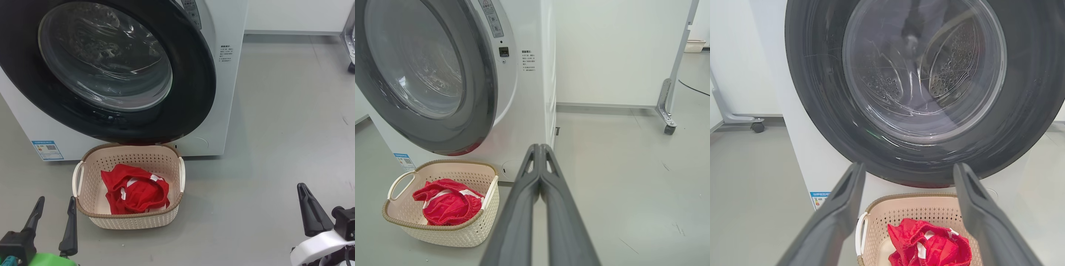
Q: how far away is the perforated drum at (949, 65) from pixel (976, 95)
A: Approx. 0.084 meters
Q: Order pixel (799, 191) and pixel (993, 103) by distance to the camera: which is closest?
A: Pixel (993, 103)
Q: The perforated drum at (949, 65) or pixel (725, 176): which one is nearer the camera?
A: The perforated drum at (949, 65)
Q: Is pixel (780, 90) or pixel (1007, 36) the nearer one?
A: Pixel (1007, 36)
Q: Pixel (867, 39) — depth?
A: Approx. 0.434 meters
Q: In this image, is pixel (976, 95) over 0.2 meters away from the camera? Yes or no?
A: Yes
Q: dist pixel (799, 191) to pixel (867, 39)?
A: Approx. 0.578 meters
